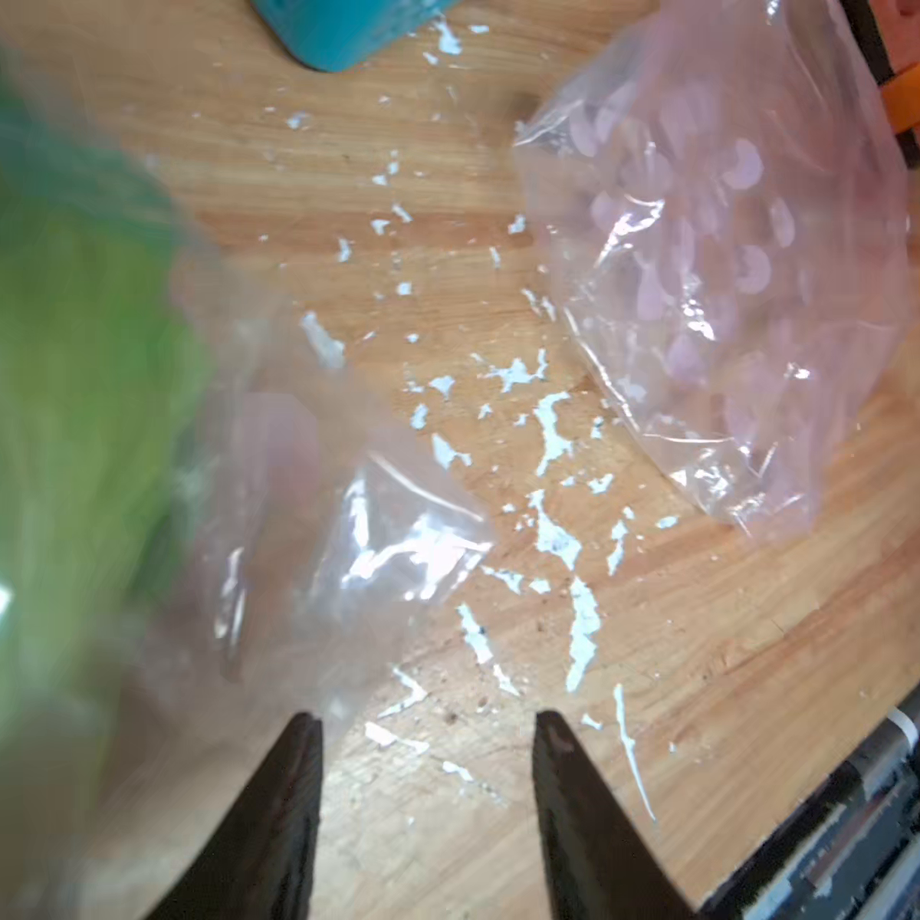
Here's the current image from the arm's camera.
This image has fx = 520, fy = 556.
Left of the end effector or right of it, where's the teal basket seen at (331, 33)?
left
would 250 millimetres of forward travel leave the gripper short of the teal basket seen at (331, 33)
nope
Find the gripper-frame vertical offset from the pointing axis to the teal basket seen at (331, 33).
up: 123 millimetres
